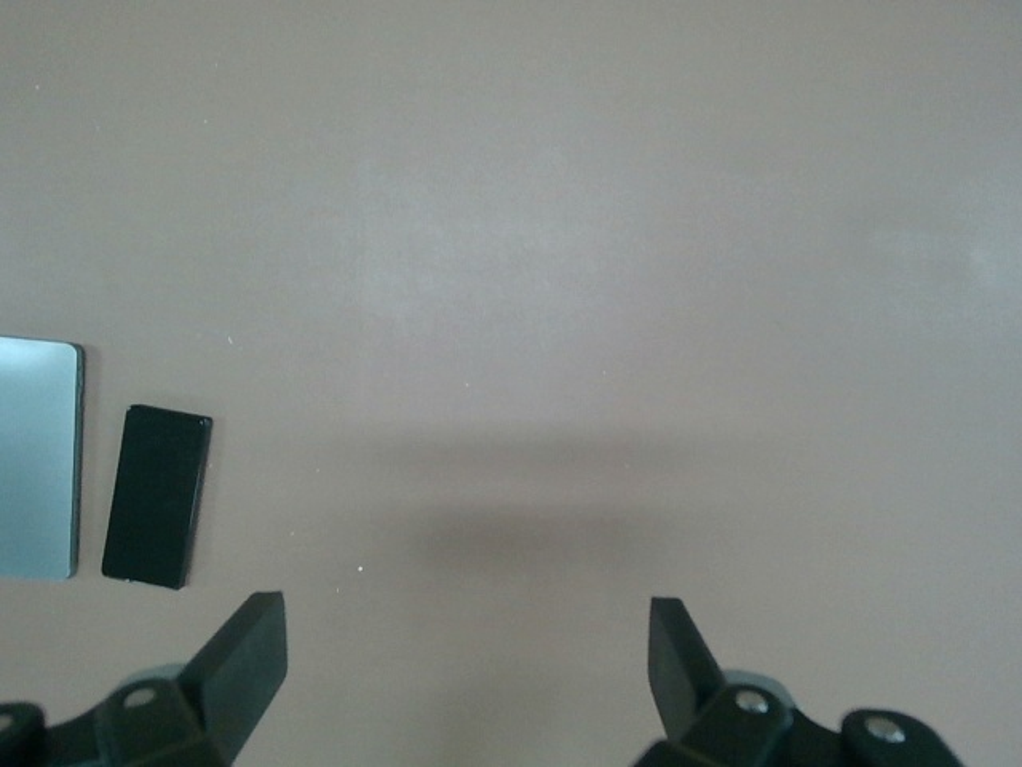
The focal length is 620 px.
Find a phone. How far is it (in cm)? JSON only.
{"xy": [157, 497], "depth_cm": 54.4}
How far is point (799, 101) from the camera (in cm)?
53.7
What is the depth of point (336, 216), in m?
0.535
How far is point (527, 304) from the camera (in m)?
0.545
